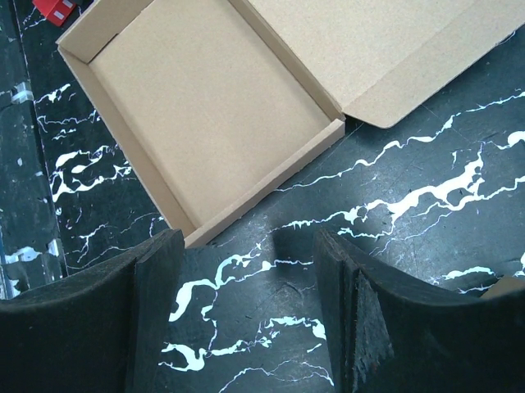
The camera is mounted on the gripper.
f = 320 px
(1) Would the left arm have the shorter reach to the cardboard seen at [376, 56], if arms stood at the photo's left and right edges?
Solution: no
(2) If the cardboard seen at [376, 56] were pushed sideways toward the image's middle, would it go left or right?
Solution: left
